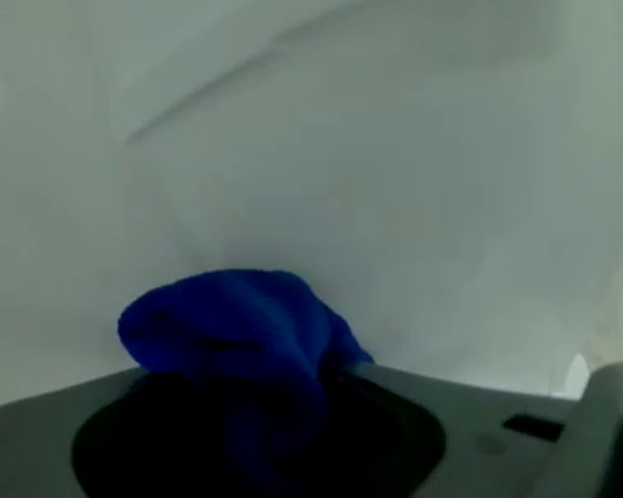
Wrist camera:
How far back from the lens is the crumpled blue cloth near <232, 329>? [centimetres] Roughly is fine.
7

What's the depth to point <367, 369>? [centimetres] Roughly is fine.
8

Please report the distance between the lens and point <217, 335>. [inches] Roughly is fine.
3

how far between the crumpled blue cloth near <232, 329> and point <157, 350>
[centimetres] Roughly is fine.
3

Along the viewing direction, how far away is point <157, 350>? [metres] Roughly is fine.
0.07

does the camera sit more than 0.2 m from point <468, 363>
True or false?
False.

